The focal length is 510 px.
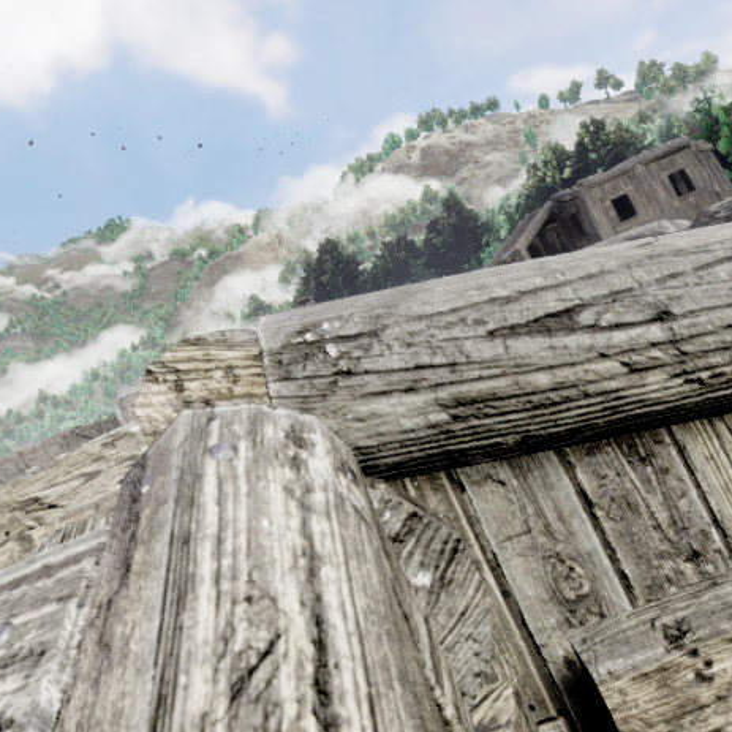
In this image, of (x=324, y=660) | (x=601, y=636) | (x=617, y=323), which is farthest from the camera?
(x=601, y=636)

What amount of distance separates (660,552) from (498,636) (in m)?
0.38

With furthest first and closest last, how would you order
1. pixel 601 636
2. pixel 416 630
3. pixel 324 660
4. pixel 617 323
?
pixel 601 636 > pixel 617 323 > pixel 416 630 > pixel 324 660

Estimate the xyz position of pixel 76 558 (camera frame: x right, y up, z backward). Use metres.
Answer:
(-0.48, -0.31, -0.89)

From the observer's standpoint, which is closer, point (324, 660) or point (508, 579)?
point (324, 660)

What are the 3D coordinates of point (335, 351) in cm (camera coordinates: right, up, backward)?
(-6, 3, -103)

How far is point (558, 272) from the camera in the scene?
41.2 inches

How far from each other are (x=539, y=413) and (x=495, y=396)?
99mm

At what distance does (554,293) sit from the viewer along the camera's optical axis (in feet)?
3.38

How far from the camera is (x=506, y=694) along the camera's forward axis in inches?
42.2

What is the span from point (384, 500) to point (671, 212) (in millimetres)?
21096

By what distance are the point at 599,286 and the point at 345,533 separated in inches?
28.7

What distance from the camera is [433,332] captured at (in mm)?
1025

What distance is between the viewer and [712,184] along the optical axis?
17.8 m

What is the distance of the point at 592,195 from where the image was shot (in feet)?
59.3

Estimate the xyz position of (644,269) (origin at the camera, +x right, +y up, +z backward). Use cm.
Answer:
(59, 20, -103)

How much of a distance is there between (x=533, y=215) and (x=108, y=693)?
24581mm

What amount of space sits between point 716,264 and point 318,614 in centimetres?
102

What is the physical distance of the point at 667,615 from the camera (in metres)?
1.06

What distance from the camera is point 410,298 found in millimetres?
1075

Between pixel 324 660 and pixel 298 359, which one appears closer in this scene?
pixel 324 660

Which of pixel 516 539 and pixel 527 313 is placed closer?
pixel 527 313

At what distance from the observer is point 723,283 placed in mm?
1004
